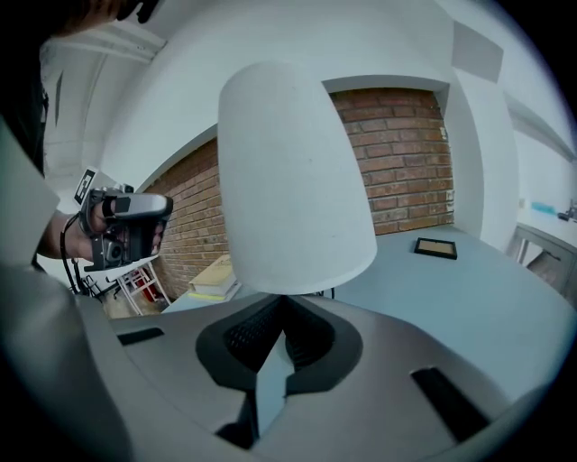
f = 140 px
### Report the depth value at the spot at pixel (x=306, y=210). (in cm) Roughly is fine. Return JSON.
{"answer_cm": 7}

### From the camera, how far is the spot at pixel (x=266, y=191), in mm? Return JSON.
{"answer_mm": 89}

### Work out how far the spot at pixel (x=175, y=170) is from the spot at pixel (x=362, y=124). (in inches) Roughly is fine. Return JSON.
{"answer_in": 48}

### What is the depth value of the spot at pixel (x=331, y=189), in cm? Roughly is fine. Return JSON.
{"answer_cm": 8}

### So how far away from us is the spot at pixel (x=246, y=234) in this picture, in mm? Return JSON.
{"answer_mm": 79}

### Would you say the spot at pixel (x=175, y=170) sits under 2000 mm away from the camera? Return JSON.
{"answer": true}

